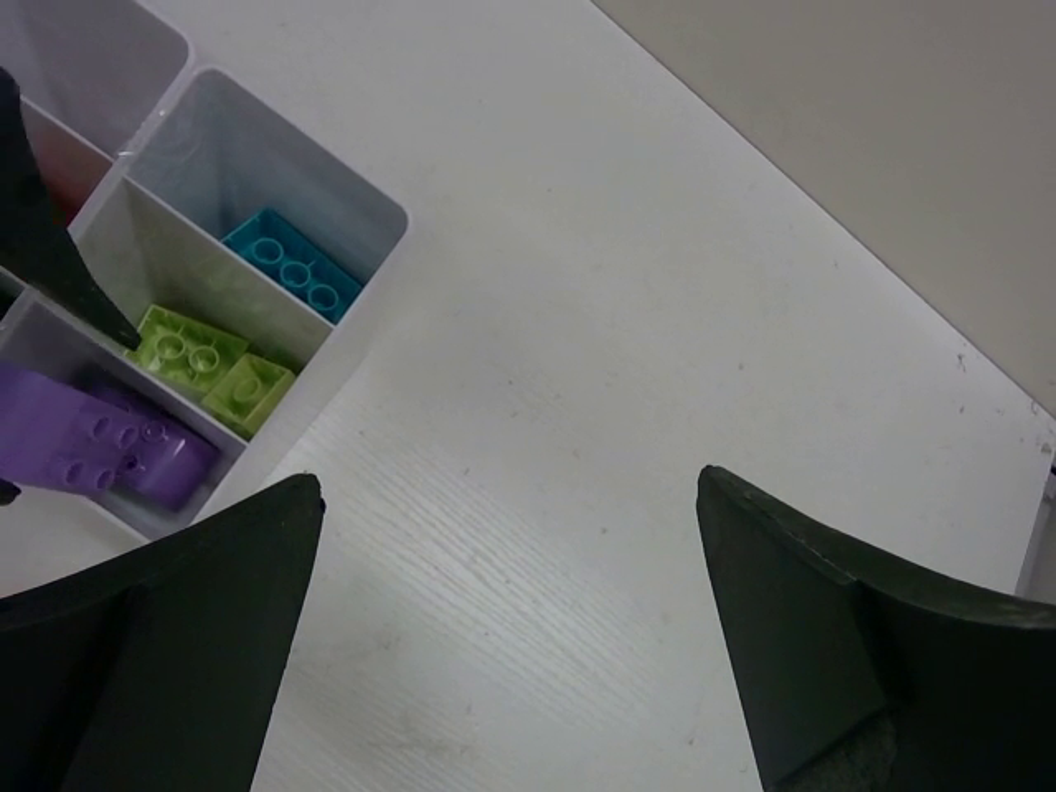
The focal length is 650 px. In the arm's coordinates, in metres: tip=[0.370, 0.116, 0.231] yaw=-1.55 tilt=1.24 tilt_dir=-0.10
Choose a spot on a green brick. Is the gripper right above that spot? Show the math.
Green brick: at (254, 386)
Spot straight below the gripper: (390, 569)
Gap right in the picture ≈ -0.071 m
Gap up in the picture ≈ 0.076 m
Picture right, in the arm's axes = (cos(yaw), sin(yaw)) = (cos(-1.55), sin(-1.55)) = (0.021, -1.000)
Picture up, in the arm's axes = (-sin(yaw), cos(yaw)) = (1.000, 0.021)
Move = gap right * picture right + gap up * picture up = -0.071 * (0.021, -1.000) + 0.076 * (1.000, 0.021) = (0.075, 0.073) m
New position = tip + move = (0.370, 0.116) + (0.075, 0.073) = (0.445, 0.189) m
Length of the move = sqrt(0.075^2 + 0.073^2) = 0.105 m
Lined up (within 0.02 m)? 0.105 >= 0.02, so no
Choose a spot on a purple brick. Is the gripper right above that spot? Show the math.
Purple brick: at (68, 441)
Spot straight below the gripper: (390, 569)
Gap right in the picture ≈ -0.121 m
Gap up in the picture ≈ 0.030 m
Picture right, in the arm's axes = (cos(yaw), sin(yaw)) = (cos(-1.55), sin(-1.55)) = (0.021, -1.000)
Picture up, in the arm's axes = (-sin(yaw), cos(yaw)) = (1.000, 0.021)
Move = gap right * picture right + gap up * picture up = -0.121 * (0.021, -1.000) + 0.030 * (1.000, 0.021) = (0.027, 0.122) m
New position = tip + move = (0.370, 0.116) + (0.027, 0.122) = (0.397, 0.238) m
Length of the move = sqrt(0.027^2 + 0.122^2) = 0.125 m
Lined up (within 0.02 m)? 0.125 >= 0.02, so no
